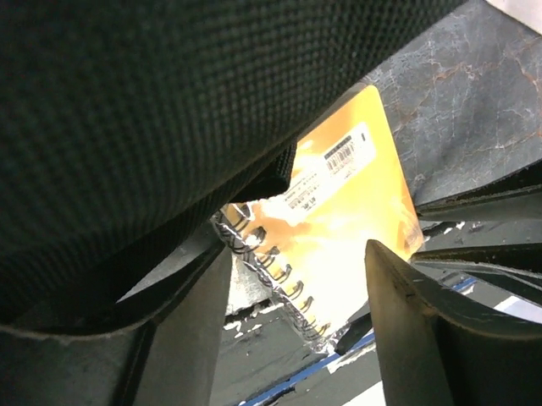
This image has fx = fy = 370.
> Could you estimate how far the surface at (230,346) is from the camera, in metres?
Maybe 0.177 metres.
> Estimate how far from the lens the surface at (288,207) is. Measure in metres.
It's about 0.152 metres away.
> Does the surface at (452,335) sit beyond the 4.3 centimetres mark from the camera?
Yes.
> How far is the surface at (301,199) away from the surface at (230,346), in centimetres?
About 8.1 centimetres apart.
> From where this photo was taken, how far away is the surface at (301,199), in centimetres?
Somewhere near 15.3 centimetres.
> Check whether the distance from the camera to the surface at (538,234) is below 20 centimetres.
No.
